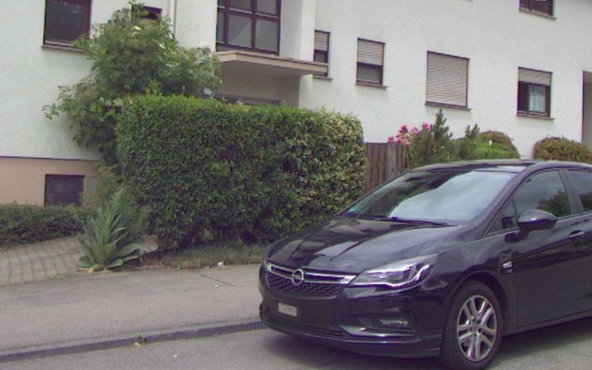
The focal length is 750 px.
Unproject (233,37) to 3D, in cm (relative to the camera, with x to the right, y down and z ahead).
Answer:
(-128, -286, 1496)

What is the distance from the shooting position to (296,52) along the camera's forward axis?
49.8 ft

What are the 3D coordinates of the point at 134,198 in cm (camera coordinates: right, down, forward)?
(-209, 17, 946)

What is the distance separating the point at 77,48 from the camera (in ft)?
42.9

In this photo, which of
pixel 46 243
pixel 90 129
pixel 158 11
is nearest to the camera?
pixel 46 243

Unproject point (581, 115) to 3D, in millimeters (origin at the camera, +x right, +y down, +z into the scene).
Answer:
(9319, -2254, 26395)

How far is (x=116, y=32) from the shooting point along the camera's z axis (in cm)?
1241

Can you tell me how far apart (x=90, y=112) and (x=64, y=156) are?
89 cm

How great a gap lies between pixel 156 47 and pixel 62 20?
306 centimetres

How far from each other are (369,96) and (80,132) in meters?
7.05

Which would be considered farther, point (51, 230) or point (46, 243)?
point (51, 230)

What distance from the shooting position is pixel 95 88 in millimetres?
12964

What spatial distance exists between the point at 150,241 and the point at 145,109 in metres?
2.70

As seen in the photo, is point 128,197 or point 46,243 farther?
point 46,243

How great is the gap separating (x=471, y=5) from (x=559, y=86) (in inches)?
174

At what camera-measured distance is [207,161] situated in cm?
931

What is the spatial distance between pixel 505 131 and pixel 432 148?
7622 millimetres

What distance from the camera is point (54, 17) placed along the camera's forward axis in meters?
15.3

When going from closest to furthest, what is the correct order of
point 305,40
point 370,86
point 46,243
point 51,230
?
point 46,243
point 51,230
point 305,40
point 370,86

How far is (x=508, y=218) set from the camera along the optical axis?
591 centimetres

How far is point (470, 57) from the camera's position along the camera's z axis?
781 inches

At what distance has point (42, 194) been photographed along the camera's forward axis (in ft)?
41.3

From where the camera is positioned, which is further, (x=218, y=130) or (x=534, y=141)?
(x=534, y=141)
